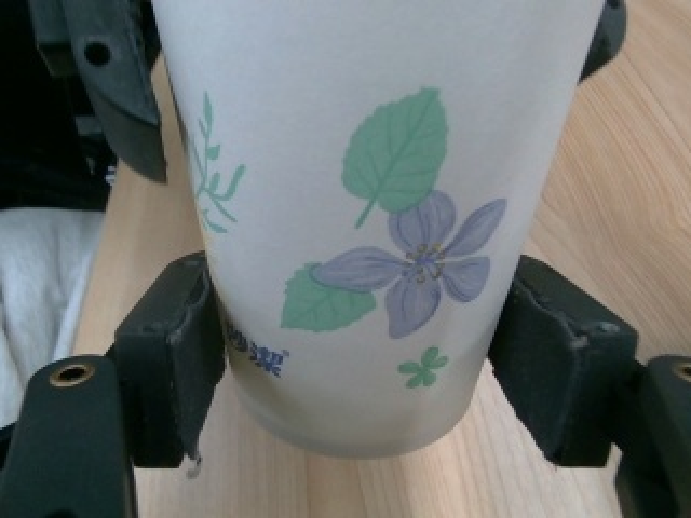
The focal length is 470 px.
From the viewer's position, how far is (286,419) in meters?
0.09

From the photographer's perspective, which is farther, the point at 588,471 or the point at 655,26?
the point at 655,26

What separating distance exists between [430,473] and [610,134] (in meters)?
0.21

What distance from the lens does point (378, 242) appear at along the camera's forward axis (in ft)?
0.20

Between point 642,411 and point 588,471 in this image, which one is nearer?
point 642,411

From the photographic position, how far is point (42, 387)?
0.198ft

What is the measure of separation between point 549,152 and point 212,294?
57mm

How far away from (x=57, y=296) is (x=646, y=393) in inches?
11.53

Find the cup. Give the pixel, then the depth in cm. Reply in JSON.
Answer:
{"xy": [366, 216], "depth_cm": 5.9}

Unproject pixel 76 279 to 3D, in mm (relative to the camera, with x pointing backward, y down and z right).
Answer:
(-279, 13, -166)

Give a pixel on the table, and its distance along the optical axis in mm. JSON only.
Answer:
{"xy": [679, 182], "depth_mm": 248}

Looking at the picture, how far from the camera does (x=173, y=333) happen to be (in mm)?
67

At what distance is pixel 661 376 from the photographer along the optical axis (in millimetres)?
66

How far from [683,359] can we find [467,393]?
35 millimetres

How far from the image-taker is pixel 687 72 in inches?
11.67

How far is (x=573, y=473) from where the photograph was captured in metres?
0.18

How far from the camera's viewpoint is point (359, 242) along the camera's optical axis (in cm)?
6.1

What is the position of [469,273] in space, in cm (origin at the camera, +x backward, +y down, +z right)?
(-6.8, 0.2, 1.8)

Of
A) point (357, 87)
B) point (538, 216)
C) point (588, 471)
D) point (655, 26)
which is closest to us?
point (357, 87)
